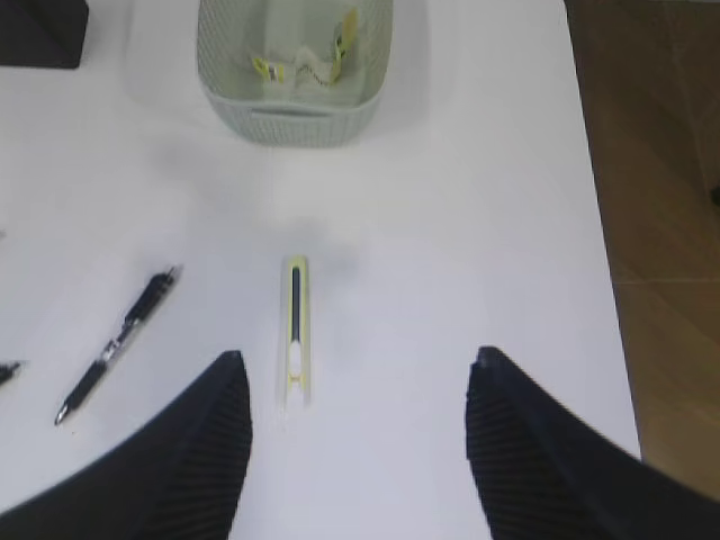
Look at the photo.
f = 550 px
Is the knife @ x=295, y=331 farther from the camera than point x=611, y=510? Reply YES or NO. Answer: YES
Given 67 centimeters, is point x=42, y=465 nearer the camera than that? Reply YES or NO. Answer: YES
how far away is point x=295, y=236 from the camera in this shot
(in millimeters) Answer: 481 millimeters
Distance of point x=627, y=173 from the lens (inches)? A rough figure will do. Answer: 53 inches
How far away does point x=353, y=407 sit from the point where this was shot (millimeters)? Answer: 439 millimeters
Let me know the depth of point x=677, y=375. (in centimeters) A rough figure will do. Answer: 120 centimeters
